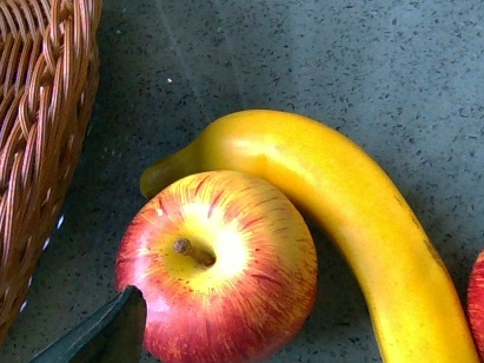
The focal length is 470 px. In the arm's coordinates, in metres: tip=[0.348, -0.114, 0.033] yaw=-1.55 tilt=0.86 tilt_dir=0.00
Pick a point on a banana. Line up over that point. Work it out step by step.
Banana: pixel (325, 173)
Spot straight below the gripper: (307, 325)
Gap right in the picture ~ 0.008 m
Gap up in the picture ~ 0.060 m
Picture right, in the arm's axes = (cos(yaw), sin(yaw)) = (cos(-1.55), sin(-1.55)) = (0.021, -1.000)
Picture up, in the arm's axes = (-sin(yaw), cos(yaw)) = (1.000, 0.021)
Move = gap right * picture right + gap up * picture up = 0.008 * (0.021, -1.000) + 0.060 * (1.000, 0.021) = (0.060, -0.007) m
Target = tip + move = (0.348, -0.114) + (0.060, -0.007) = (0.408, -0.121) m
Length of the move = sqrt(0.060**2 + (-0.007)**2) = 0.060 m
Lined up before moving (within 0.02 m)? 0.060 >= 0.02, so no
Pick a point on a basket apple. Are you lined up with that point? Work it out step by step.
Basket apple: pixel (217, 251)
Spot straight below the gripper: (307, 325)
Gap right in the picture ~ -0.032 m
Gap up in the picture ~ 0.023 m
Picture right, in the arm's axes = (cos(yaw), sin(yaw)) = (cos(-1.55), sin(-1.55)) = (0.021, -1.000)
Picture up, in the arm's axes = (-sin(yaw), cos(yaw)) = (1.000, 0.021)
Move = gap right * picture right + gap up * picture up = -0.032 * (0.021, -1.000) + 0.023 * (1.000, 0.021) = (0.022, 0.032) m
Target = tip + move = (0.348, -0.114) + (0.022, 0.032) = (0.370, -0.082) m
Length of the move = sqrt(0.022**2 + 0.032**2) = 0.039 m
Lined up (within 0.02 m)? 0.039 >= 0.02, so no
